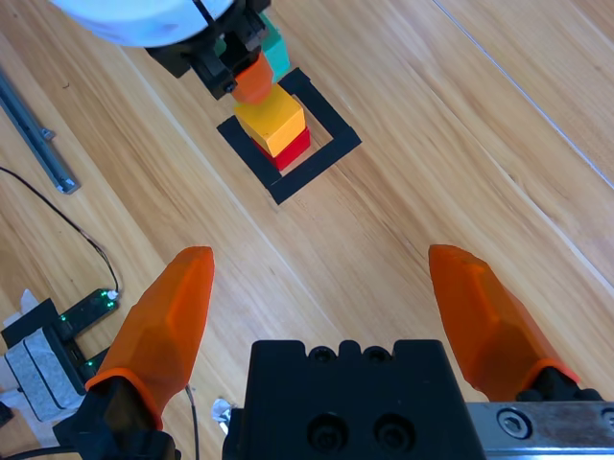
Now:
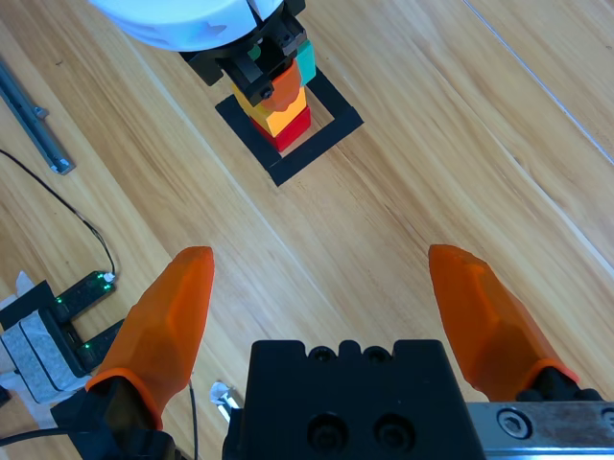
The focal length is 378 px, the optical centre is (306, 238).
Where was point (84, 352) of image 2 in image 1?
[87, 369]
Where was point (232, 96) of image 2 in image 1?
[233, 117]
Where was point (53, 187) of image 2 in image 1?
[58, 206]
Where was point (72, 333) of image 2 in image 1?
[75, 350]
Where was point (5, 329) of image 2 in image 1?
[9, 347]
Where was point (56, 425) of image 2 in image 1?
[58, 444]
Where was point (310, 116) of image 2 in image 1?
[309, 136]
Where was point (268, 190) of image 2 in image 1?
[268, 208]
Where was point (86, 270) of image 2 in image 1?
[90, 288]
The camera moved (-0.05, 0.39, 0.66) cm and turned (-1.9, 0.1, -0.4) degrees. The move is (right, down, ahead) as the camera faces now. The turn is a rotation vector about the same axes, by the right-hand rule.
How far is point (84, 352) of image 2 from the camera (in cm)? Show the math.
In image 1: (87, 369)
Lens distortion: small
With the camera's turn undone = (87, 369) rotated by (1.9, -0.1, 0.4) degrees = (88, 354)
Shift in x = 88 - 84 = 4 px, too small to triangulate
Depth: about 33.1 cm
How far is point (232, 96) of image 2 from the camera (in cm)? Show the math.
In image 1: (233, 117)
Lens distortion: small
With the camera's turn undone = (233, 117) rotated by (1.9, -0.1, 0.4) degrees = (232, 102)
Shift in y = 102 - 96 = 6 px, too small to triangulate
Depth: about 36.3 cm
